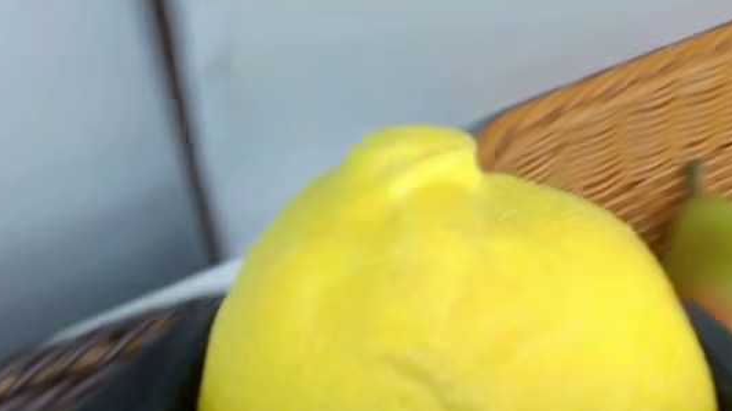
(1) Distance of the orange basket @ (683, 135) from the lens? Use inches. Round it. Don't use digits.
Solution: fourteen inches
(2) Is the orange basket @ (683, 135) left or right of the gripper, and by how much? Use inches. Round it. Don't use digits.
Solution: right: four inches
